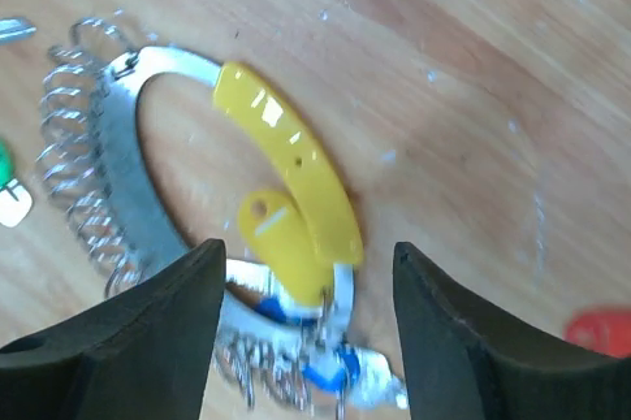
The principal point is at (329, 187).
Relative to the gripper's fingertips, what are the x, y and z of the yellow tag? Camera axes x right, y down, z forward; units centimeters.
-1.3, 0.2, 3.6
